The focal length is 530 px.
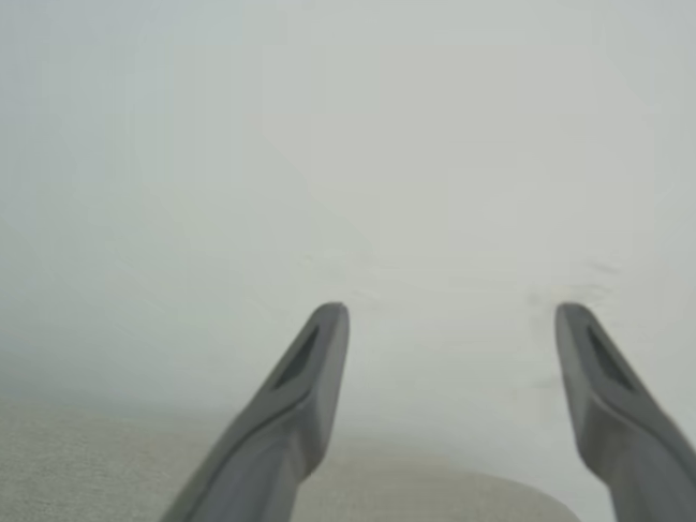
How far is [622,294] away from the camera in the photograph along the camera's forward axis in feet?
1.653

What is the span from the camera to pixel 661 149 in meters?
0.457

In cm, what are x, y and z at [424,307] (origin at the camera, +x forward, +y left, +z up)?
(52.7, -7.6, -4.6)

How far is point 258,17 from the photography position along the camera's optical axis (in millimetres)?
463

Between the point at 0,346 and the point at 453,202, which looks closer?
the point at 453,202

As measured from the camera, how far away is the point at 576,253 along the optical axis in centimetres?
49.5

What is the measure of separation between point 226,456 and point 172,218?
474 millimetres

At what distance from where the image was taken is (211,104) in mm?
488

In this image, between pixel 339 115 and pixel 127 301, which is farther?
pixel 127 301

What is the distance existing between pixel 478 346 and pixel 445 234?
128mm

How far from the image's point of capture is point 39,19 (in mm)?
481

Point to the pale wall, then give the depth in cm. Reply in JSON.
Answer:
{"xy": [448, 101], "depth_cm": 46.5}

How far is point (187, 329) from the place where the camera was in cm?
55.6

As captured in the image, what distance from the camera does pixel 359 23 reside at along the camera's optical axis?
45.5 centimetres

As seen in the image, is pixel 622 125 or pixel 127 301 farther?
pixel 127 301

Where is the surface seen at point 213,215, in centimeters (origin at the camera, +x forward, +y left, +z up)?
(51.8, 12.1, 4.1)

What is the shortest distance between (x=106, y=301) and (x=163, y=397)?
0.113 meters

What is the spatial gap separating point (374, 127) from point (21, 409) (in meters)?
0.355
